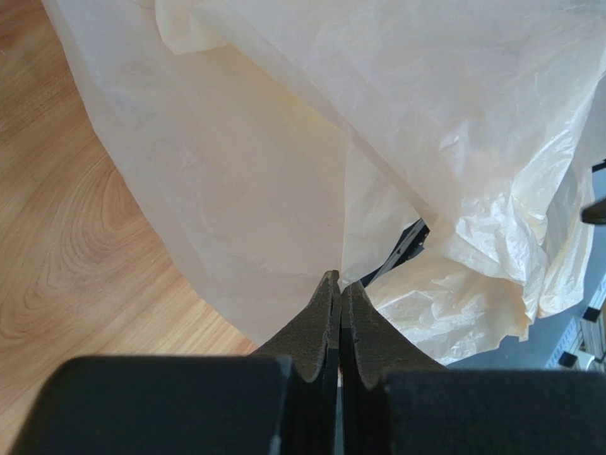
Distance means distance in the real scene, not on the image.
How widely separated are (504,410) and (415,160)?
4.45 inches

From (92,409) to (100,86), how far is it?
0.699ft

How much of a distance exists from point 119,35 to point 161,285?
0.138 metres

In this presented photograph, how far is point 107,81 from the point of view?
0.688 feet

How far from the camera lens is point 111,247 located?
0.775ft

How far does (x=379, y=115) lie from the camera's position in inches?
5.34

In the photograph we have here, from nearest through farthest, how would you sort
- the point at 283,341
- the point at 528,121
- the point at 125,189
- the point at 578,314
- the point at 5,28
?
the point at 283,341, the point at 528,121, the point at 5,28, the point at 125,189, the point at 578,314

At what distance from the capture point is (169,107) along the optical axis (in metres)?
0.215

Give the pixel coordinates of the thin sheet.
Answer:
(247, 180)

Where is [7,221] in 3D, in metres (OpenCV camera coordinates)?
(-0.140, -0.003, 0.208)

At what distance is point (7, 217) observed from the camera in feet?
0.680

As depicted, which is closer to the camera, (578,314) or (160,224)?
(160,224)

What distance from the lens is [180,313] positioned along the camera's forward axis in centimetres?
26.9

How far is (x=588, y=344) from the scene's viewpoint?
78.4 centimetres

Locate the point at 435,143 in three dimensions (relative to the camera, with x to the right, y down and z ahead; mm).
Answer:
(44, -28, 132)

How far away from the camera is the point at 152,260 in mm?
251

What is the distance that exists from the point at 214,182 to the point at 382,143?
4.20 inches

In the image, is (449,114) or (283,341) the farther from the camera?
(449,114)
